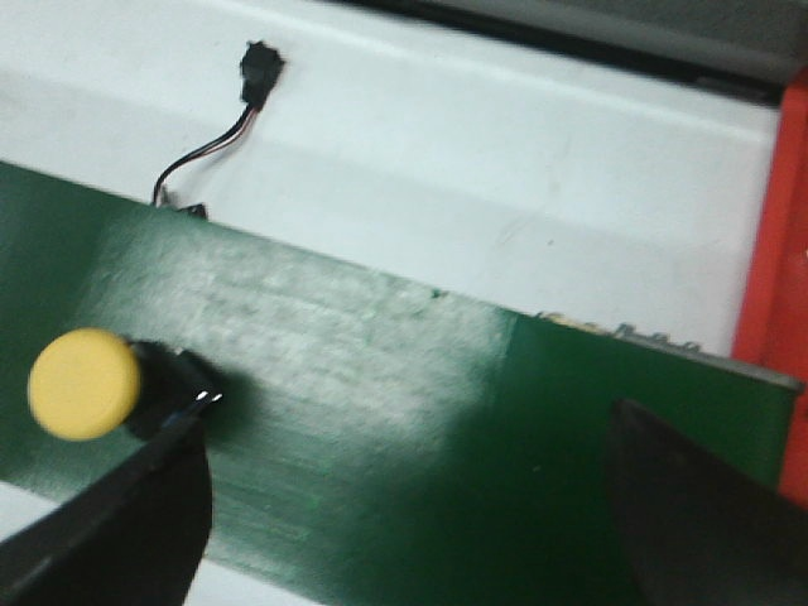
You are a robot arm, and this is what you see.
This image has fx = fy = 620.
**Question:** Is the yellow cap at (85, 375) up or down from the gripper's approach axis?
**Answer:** Shift down.

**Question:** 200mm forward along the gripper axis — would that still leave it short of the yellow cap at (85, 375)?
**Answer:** no

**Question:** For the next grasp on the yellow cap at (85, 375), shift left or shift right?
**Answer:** Left, no doubt.

